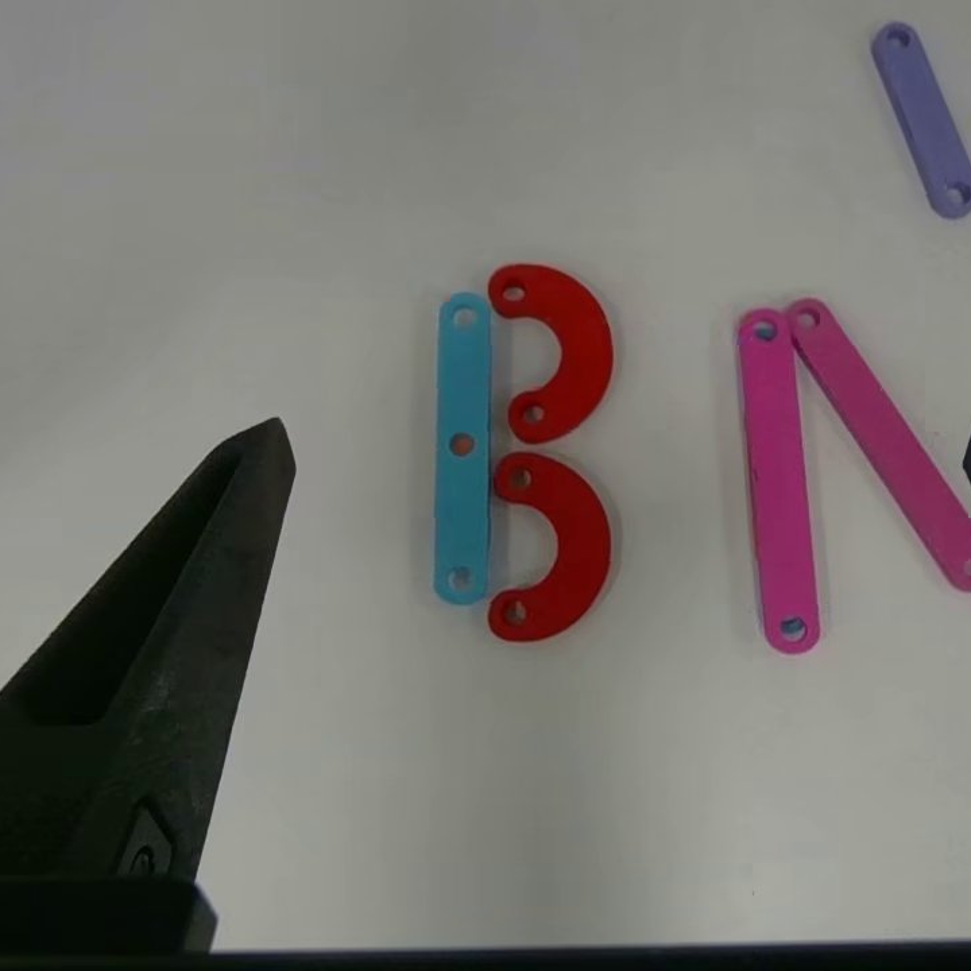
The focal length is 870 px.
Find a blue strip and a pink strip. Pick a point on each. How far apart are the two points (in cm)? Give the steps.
Blue strip: pixel (463, 325), depth ≈ 34.5 cm
Pink strip: pixel (960, 550), depth ≈ 31.9 cm
Offset across the image ≈ 20.6 cm
Depth offset = 34.5 − 31.9 = 2.6 cm
Total distance = √(offset across the image² + depth offset²) = √(20.6² + 2.6²) = 20.8 cm
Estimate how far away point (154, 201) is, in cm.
37.2
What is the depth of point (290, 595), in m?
0.337
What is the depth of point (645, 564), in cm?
33.2
